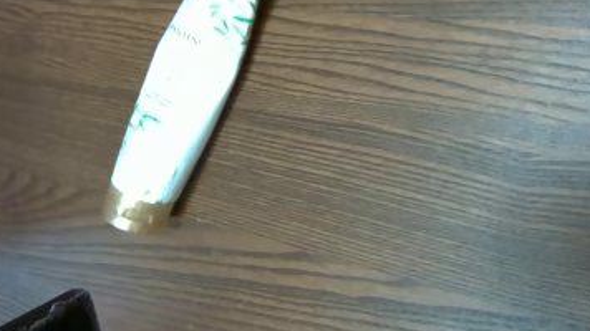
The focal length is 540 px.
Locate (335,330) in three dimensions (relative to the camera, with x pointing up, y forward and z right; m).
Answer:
(-0.110, 0.368, 0.028)

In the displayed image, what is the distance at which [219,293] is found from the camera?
41.9 cm

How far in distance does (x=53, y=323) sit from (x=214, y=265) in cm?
33.6

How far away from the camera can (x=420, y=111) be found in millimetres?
328

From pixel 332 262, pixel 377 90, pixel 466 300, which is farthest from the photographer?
pixel 332 262

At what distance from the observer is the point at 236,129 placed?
0.402 m

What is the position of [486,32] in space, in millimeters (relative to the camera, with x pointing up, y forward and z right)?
(79, 303, 113)

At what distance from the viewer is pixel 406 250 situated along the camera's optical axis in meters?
0.338

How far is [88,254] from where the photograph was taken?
0.492 metres

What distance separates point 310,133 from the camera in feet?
1.212

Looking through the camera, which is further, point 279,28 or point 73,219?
point 73,219

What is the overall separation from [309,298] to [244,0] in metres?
0.210

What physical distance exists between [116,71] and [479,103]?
0.304 m

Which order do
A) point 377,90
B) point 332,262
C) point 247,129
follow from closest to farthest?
point 377,90
point 332,262
point 247,129

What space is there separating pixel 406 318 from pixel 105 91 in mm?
310

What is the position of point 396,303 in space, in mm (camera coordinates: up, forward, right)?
(-88, 344, 66)

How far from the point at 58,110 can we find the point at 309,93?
0.258 m

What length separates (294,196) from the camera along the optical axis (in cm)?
38.0

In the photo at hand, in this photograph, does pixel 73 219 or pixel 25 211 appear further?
pixel 25 211

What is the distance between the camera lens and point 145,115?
1.285 feet

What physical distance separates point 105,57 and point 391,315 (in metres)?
0.317

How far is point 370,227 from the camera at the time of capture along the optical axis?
350 mm

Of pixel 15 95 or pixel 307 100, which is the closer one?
pixel 307 100
